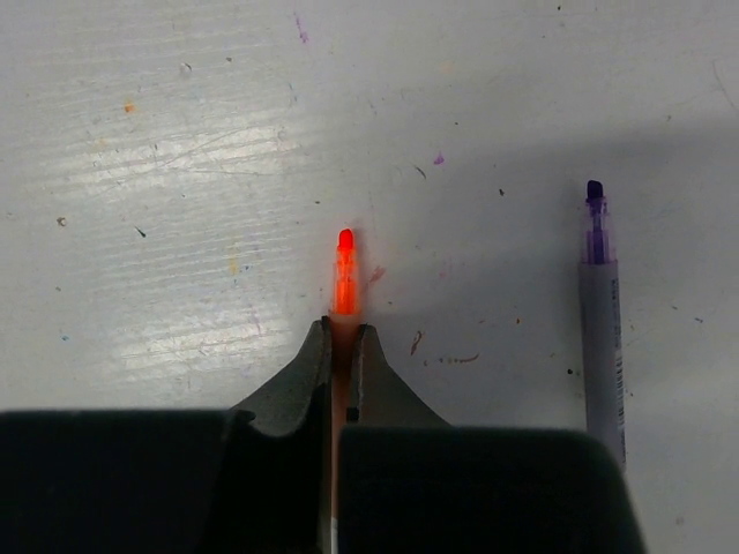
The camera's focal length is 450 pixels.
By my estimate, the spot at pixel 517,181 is 14 centimetres from the camera.
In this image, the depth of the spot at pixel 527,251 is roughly 15 centimetres.
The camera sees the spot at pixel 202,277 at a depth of 15 centimetres.
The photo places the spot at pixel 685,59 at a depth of 14 centimetres.
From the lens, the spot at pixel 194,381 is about 16 centimetres away.
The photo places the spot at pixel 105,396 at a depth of 16 centimetres.
